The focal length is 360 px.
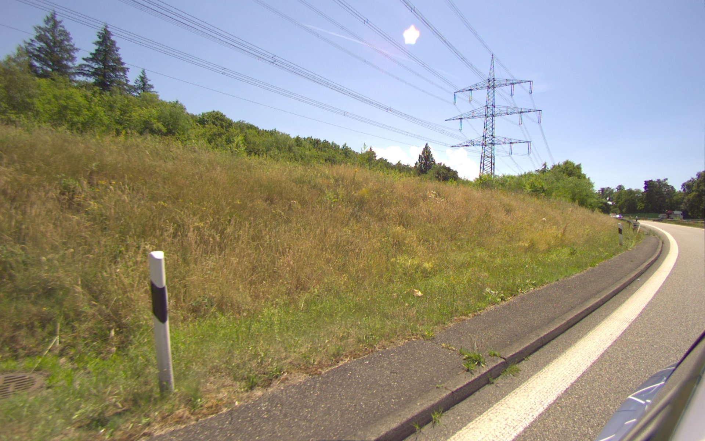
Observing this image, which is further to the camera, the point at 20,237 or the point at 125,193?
the point at 125,193

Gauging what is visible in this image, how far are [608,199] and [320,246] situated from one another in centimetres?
6189

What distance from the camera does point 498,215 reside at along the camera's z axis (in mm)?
15125

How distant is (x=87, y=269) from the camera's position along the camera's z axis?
15.7 feet

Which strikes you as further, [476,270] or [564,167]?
[564,167]

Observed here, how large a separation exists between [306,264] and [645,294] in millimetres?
6893

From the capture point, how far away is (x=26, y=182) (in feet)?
18.5

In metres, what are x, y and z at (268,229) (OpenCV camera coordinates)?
(-1.56, 0.25, 7.15)

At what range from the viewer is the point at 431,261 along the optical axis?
8309 mm

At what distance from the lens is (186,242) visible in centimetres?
600

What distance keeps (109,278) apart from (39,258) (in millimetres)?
985

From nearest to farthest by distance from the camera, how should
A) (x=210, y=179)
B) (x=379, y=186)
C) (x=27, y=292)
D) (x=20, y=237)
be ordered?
(x=27, y=292) → (x=20, y=237) → (x=210, y=179) → (x=379, y=186)

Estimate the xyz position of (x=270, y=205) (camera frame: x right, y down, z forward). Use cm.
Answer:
(-170, -23, 797)

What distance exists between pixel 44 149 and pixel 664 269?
49.2ft

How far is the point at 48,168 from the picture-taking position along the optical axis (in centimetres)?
604

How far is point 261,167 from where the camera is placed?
31.8 feet

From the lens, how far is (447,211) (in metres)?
12.2

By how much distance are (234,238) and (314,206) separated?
271cm

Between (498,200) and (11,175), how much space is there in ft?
55.3

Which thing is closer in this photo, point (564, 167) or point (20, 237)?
point (20, 237)

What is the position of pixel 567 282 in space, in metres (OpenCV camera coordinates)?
(4.44, 1.29, 7.37)

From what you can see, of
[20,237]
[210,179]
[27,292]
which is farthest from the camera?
[210,179]

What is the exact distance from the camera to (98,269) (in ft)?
15.8
